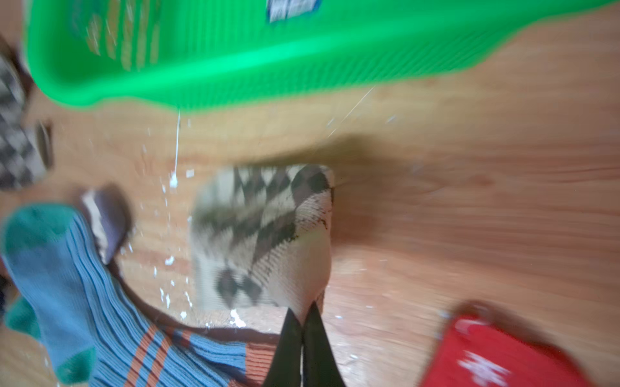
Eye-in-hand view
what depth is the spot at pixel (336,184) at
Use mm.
about 190 mm

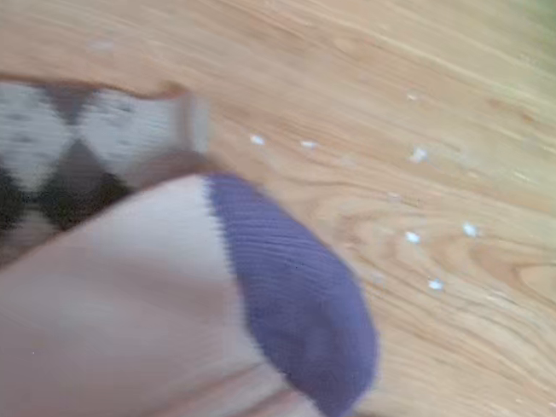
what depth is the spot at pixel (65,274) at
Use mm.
about 145 mm

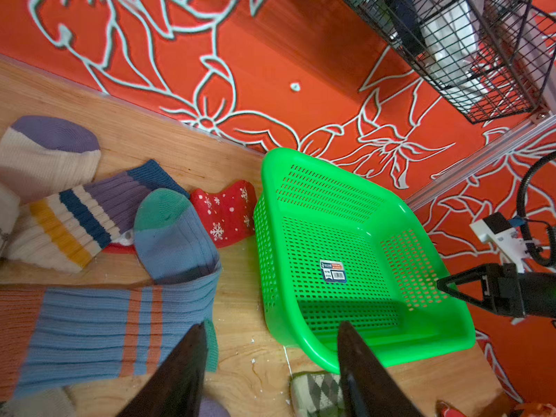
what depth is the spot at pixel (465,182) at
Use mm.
about 694 mm

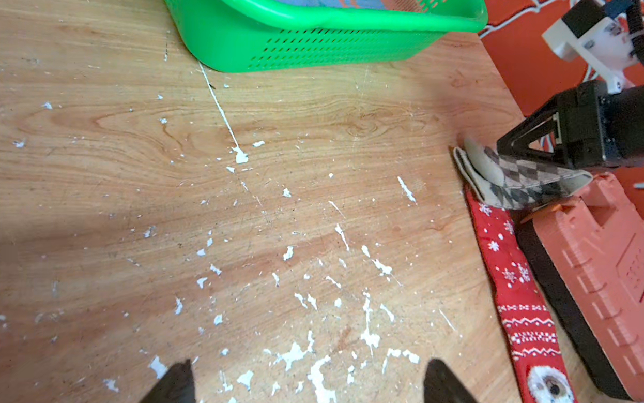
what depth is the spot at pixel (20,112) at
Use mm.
about 184 mm

